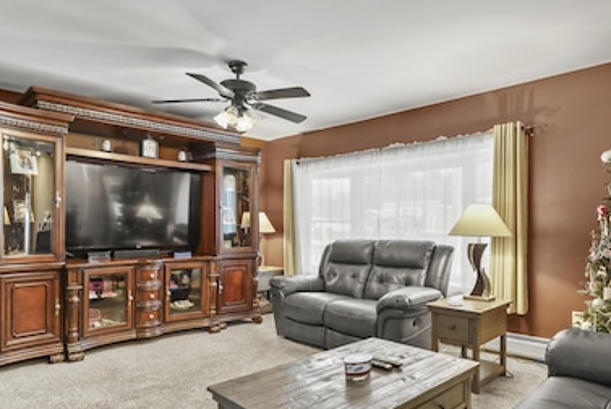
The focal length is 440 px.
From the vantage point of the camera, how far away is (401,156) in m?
4.98

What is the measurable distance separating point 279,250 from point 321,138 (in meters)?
1.77

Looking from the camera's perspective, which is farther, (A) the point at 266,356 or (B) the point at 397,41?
(A) the point at 266,356

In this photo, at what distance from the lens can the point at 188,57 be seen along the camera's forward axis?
3.57m

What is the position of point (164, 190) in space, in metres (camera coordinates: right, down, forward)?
(-1.56, -0.14, 4.92)

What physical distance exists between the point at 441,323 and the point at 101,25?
3250 millimetres

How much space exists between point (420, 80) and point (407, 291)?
1.92 metres

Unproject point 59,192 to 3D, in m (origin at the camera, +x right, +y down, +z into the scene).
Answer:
(-2.19, -0.09, 3.98)

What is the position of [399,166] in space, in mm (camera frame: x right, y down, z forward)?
(1077, -417, 5007)

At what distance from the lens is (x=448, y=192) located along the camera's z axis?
15.0 ft

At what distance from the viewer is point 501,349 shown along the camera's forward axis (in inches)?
133

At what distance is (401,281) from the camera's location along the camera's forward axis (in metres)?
4.22

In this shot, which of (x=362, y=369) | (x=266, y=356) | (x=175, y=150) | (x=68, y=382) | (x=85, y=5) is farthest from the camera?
(x=175, y=150)

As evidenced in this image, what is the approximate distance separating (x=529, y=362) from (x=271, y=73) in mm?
3393

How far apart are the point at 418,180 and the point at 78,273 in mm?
3528

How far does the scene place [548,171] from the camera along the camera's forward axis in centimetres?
389

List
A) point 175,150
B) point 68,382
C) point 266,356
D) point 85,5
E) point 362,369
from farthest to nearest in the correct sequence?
point 175,150
point 266,356
point 68,382
point 85,5
point 362,369

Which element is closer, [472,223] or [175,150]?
[472,223]

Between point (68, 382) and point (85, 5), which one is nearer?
point (85, 5)

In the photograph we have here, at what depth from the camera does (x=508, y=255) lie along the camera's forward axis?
13.1ft

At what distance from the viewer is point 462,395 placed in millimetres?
2170

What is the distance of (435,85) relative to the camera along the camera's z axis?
421cm

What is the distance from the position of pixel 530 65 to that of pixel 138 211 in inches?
157
